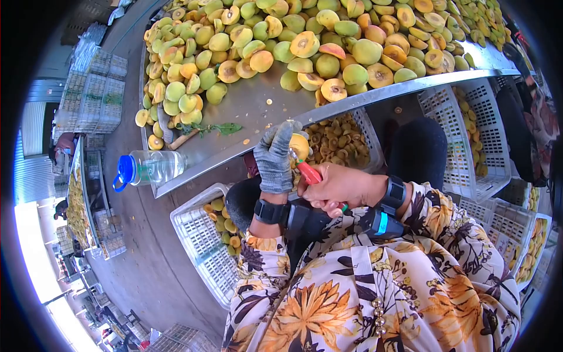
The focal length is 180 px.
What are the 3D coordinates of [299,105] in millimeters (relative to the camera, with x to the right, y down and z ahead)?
(23, -179, 399)

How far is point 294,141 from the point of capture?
0.935 feet

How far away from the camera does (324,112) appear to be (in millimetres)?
339

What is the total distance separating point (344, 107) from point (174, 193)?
109.8 centimetres

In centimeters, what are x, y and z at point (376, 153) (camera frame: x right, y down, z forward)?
(24.6, -7.9, 46.7)

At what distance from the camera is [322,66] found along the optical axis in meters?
0.335

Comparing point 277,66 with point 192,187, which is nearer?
point 277,66

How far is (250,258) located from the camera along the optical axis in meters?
0.290

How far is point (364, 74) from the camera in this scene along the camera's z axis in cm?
31.1

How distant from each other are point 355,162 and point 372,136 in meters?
0.116

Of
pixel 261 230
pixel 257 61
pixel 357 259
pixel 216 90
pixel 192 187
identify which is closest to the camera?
pixel 357 259

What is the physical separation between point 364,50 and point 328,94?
14.0cm

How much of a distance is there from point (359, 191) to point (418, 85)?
298mm

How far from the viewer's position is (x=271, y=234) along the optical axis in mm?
298

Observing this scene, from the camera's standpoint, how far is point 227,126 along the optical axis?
43.7 centimetres

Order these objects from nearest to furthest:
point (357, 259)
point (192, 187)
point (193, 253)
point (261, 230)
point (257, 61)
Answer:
point (357, 259) → point (261, 230) → point (257, 61) → point (193, 253) → point (192, 187)

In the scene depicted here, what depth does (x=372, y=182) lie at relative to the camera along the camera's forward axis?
0.788ft

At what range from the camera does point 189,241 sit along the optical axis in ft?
2.313

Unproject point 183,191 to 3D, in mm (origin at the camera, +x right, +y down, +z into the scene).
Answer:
(-654, 60, 966)

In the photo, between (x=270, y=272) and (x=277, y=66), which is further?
(x=277, y=66)

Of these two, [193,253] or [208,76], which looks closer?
[208,76]

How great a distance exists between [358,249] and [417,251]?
0.085m

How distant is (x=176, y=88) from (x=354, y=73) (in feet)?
1.464
